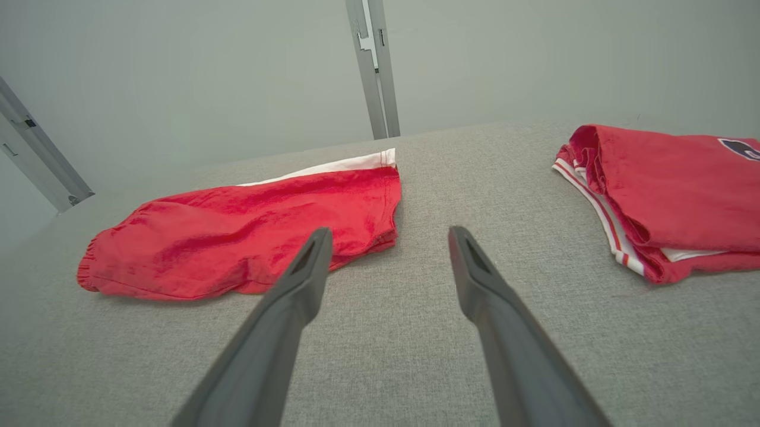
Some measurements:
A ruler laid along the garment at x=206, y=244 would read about 31 centimeters.
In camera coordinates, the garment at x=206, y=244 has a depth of 27 centimeters.
